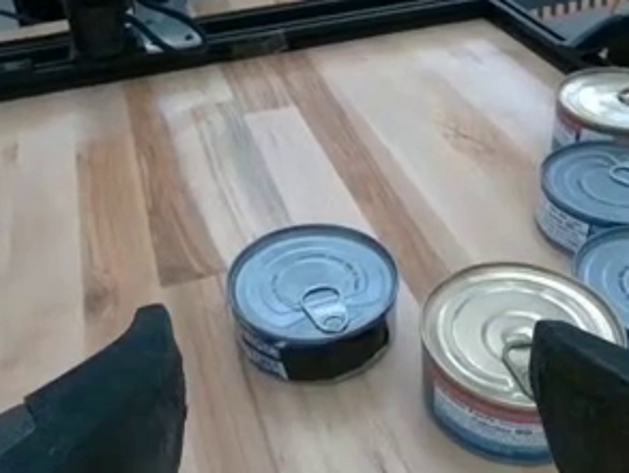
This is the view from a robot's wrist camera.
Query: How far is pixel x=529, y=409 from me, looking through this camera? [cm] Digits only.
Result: 27.4
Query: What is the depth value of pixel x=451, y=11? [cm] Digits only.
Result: 68.3
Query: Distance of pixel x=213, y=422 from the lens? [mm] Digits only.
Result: 320
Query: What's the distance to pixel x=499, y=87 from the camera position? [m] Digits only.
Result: 0.575
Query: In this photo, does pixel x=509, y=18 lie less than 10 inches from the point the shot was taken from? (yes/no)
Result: no
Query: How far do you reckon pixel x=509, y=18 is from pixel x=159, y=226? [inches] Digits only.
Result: 16.1
